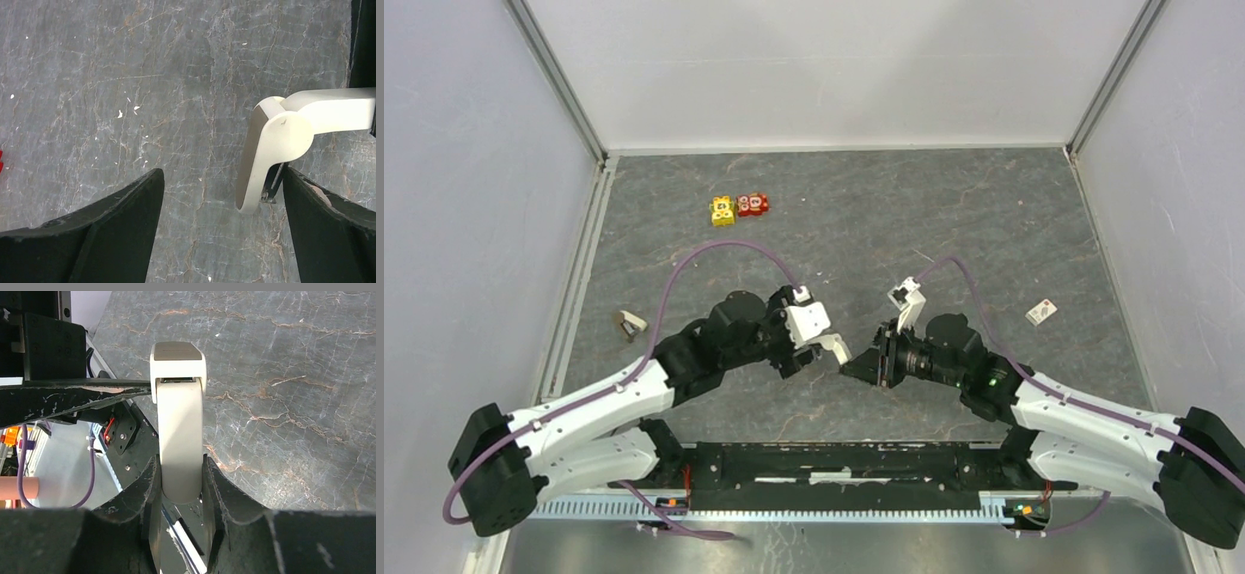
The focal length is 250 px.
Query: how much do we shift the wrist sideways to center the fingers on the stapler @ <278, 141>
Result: 26 mm to the right to line up with the stapler @ <278, 141>.
